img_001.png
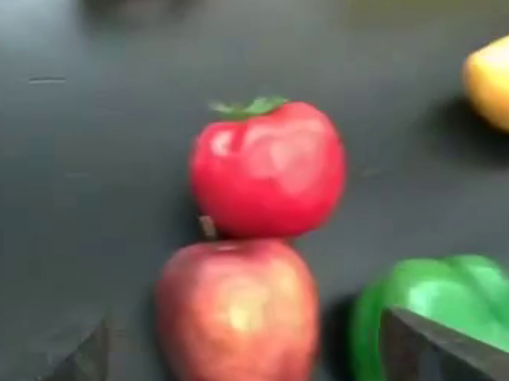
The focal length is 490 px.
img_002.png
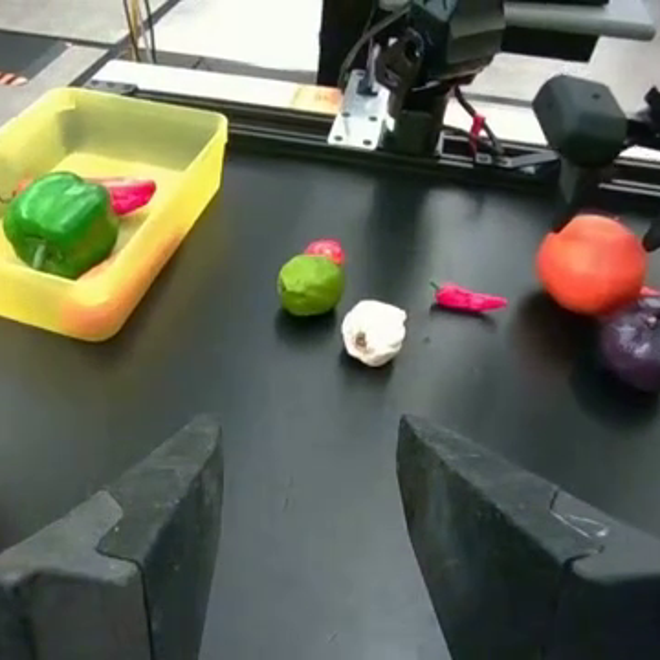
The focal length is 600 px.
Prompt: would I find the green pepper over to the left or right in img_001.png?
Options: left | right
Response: right

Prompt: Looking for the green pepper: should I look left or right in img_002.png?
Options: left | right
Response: left

